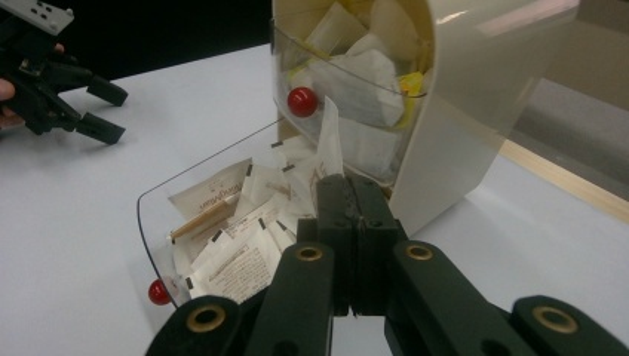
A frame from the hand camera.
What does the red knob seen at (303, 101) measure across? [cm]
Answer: That'd be about 1.7 cm.
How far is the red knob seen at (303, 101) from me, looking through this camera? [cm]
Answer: The depth is 17.8 cm.
